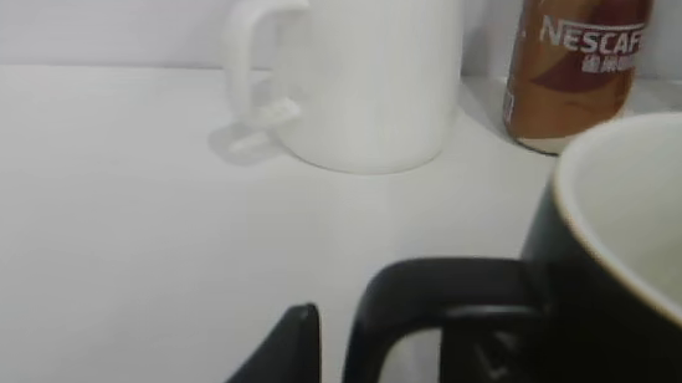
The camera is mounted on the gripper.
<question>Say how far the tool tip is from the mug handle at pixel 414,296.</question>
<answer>~2.6 centimetres</answer>
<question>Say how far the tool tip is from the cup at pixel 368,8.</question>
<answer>~15.1 centimetres</answer>
